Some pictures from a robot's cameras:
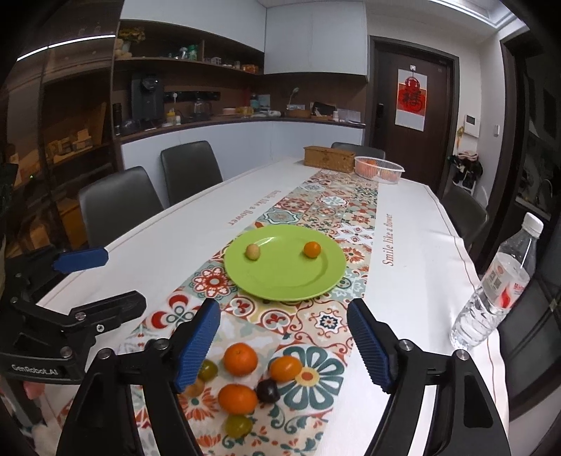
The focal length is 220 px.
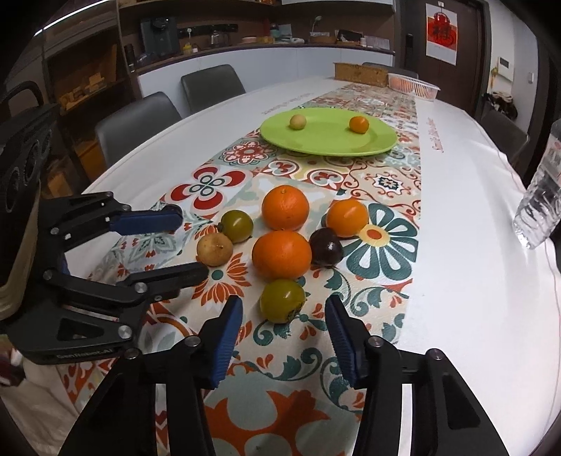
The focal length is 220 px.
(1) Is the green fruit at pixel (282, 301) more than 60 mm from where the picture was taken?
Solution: Yes
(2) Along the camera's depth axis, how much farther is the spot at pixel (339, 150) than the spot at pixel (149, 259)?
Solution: 85 mm
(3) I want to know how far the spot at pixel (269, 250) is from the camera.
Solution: 132 mm
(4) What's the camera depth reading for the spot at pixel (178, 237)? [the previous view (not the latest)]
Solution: 462 mm
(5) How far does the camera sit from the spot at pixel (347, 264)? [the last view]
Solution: 159 mm
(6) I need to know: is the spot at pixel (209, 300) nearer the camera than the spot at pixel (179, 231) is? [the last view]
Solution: Yes
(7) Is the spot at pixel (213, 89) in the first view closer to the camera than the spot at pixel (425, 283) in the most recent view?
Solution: No
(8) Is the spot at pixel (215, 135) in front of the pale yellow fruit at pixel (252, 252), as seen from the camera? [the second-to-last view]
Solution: No
